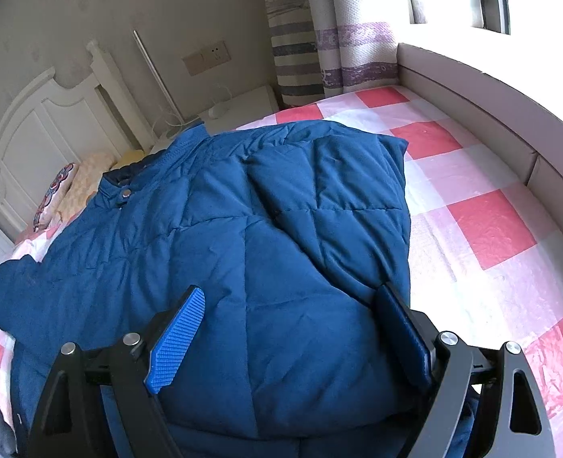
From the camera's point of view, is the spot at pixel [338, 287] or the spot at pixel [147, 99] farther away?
the spot at pixel [147, 99]
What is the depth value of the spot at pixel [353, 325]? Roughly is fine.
4 inches
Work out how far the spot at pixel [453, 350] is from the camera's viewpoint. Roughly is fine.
2 inches
